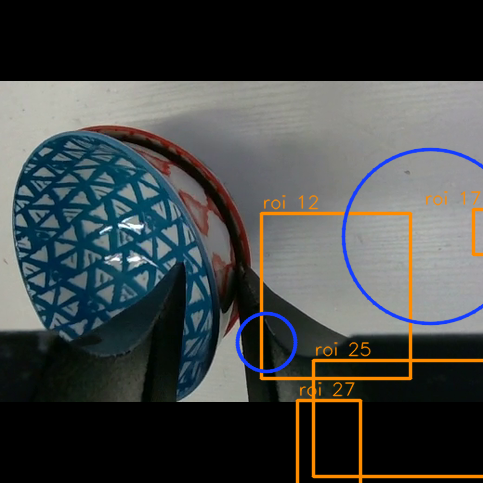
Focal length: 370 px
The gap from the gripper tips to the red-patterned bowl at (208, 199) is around 2.6 centimetres.
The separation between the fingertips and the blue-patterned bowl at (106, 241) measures 7.5 centimetres.
